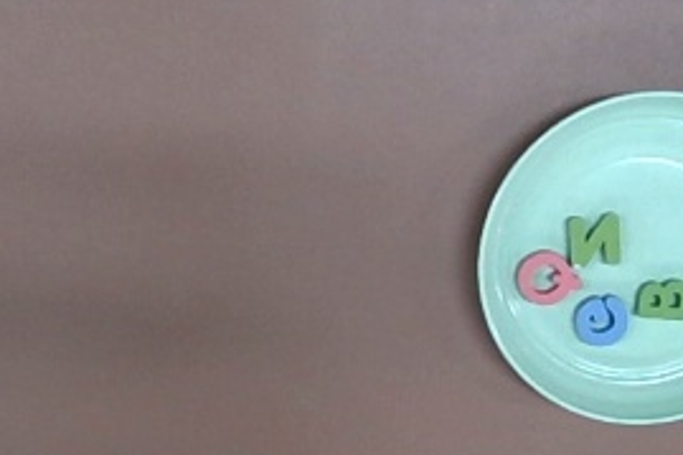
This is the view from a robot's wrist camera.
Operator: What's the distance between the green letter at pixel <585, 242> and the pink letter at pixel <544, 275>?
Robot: approximately 3 cm
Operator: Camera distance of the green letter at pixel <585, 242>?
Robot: approximately 59 cm
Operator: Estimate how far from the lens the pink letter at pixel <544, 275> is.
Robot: approximately 59 cm
